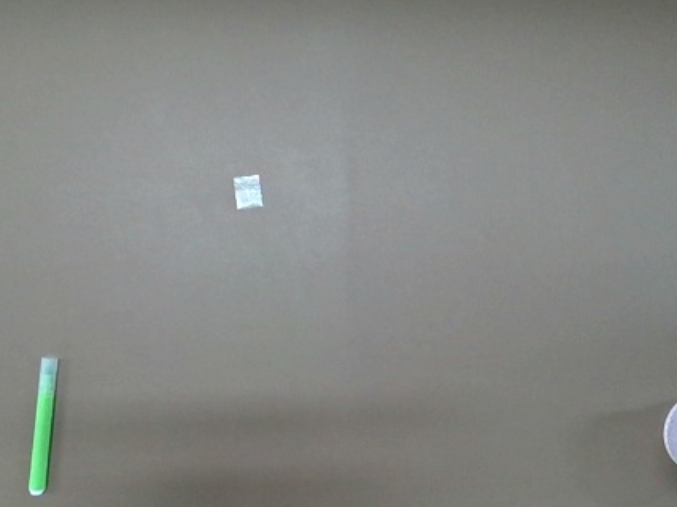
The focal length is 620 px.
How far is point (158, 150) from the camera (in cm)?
57.3
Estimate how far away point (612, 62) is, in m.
0.558
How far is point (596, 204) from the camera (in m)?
0.565
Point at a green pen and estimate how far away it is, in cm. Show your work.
Location: (43, 425)
Edge pixels: (36, 495), (49, 357)
Span in the image = √((49 − 36)² + (495 − 357)²) = 139 px
True span ≈ 13.3 cm
Depth = focal length × true span ÷ span in the image = 620 × 13.3 ÷ 139 = 59.3 cm
